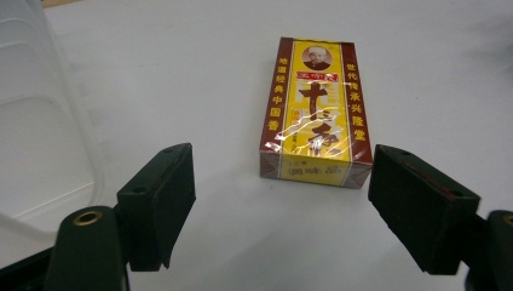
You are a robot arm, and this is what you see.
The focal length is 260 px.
Input: Find the true width of the box at (313, 142).
Output: 5.7 cm
Input: Camera distance of the box at (313, 142)?
Output: 14.1 cm
